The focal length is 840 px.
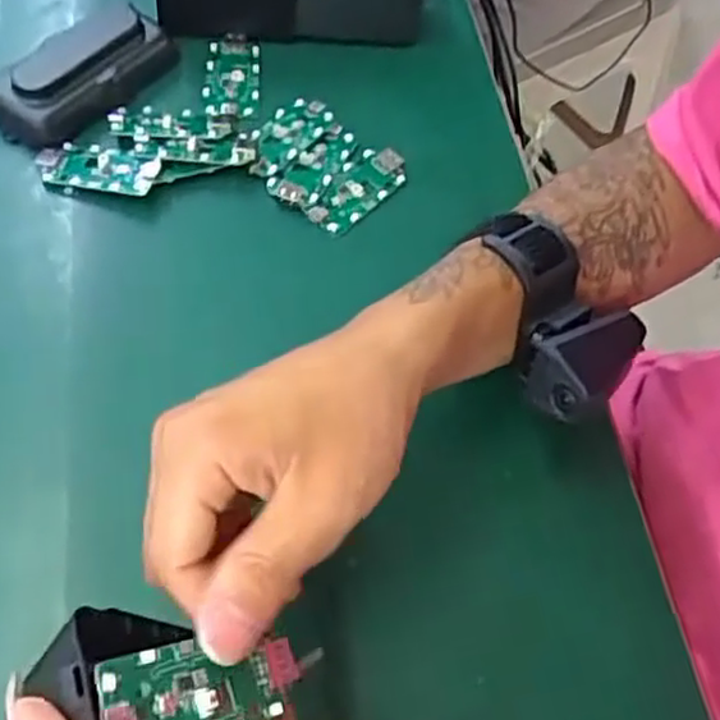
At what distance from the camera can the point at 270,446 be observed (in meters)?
0.26

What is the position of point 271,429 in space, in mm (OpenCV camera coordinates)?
(-28, 22, 265)

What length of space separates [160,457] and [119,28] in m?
0.30

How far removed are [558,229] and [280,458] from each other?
0.17 metres

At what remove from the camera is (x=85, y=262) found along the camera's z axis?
418 millimetres

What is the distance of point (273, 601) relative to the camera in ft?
0.84

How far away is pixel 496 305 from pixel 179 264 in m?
0.17

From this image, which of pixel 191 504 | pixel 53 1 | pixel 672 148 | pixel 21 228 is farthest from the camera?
pixel 53 1

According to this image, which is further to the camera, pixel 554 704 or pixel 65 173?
pixel 65 173

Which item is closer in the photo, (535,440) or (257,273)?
(535,440)

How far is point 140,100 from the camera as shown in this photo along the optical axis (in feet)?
1.51

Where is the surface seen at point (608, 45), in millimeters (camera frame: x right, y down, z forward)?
(282, -358, 941)

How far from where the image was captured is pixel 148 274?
1.384ft

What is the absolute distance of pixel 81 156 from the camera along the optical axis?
439 mm

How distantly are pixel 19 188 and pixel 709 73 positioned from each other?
13.49 inches

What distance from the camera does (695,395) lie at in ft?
1.56

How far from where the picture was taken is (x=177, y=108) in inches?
18.36

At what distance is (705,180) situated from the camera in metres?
0.38

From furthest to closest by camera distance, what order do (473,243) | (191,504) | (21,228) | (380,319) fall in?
(21,228) > (473,243) > (380,319) > (191,504)

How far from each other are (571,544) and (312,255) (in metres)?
0.19

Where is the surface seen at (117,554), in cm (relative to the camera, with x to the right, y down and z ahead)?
(-10.0, 8.0, 34.6)

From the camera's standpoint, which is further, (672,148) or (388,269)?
(388,269)

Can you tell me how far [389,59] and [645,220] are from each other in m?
0.21
